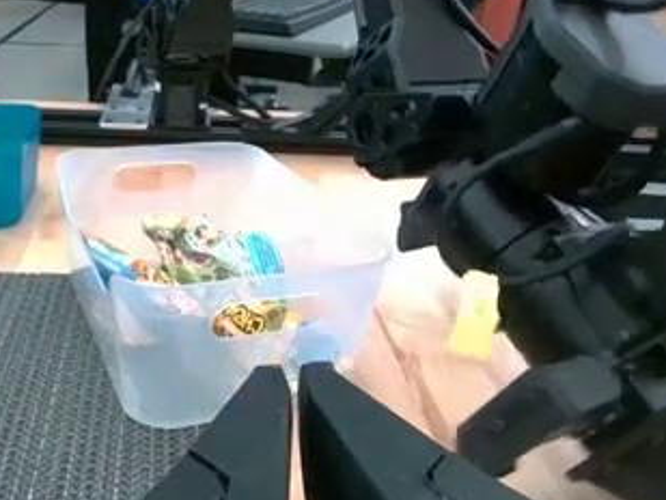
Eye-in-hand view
[INFO] distance from camera to the spot at pixel [115, 37]: 1.104 metres
[INFO] the spot at pixel [361, 270] camera depth: 0.335 metres
[INFO] the spot at pixel [3, 343] vs the spot at pixel [557, 354] closest: The spot at pixel [557, 354]
[INFO] distance from camera to the spot at pixel [576, 496]: 0.330 metres
[INFO] sensor-to-spot at pixel [434, 207] distance: 0.337 metres
[INFO] the spot at pixel [248, 475] camera distance: 0.068 metres
[INFO] range the spot at pixel [3, 343] to the spot at pixel [248, 475]: 0.344 metres
